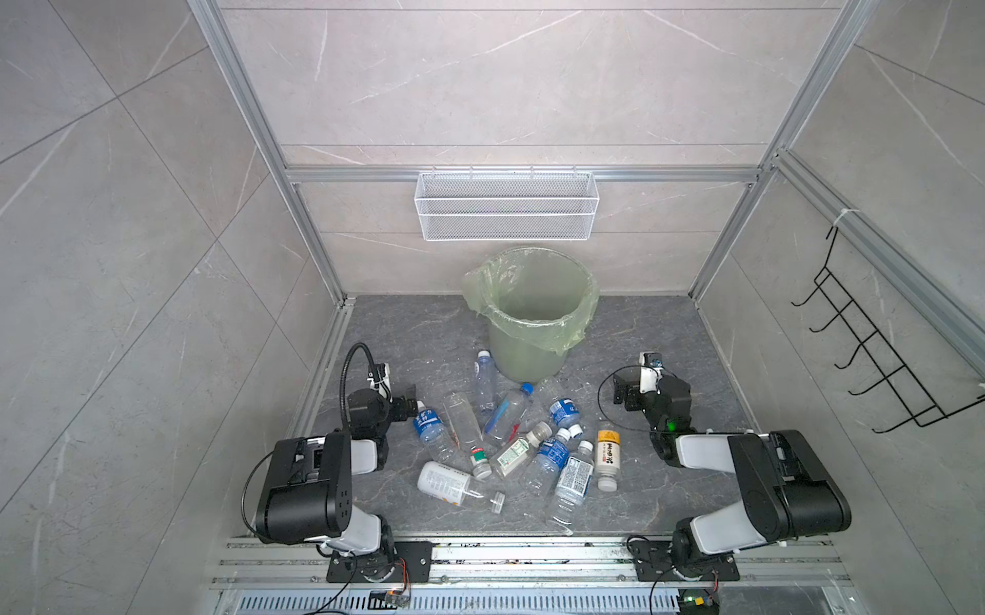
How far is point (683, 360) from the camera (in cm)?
107.3
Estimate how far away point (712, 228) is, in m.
1.075
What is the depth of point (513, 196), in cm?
99.4
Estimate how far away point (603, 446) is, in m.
0.856
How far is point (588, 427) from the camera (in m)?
0.941
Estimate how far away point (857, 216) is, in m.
0.700
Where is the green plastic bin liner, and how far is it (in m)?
(543, 294), 1.045 m
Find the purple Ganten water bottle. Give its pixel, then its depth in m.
(485, 372), 1.028 m
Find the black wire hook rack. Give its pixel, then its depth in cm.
(843, 306), 73.9 cm
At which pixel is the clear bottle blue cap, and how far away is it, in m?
(510, 407), 0.957 m
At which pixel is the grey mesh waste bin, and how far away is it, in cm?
(522, 360), 87.2 cm
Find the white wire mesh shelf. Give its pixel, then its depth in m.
(503, 211), 0.953 m
